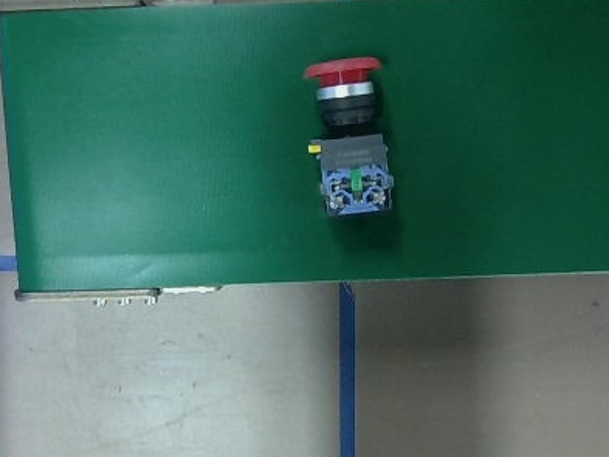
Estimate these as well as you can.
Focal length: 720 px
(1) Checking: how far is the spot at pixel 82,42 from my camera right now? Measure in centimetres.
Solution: 38 cm or so.
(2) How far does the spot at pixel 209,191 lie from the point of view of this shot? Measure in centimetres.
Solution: Approximately 39 cm.
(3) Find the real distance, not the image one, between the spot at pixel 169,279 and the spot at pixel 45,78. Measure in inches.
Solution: Looks like 5 in.
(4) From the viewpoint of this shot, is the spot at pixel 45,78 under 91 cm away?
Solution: yep
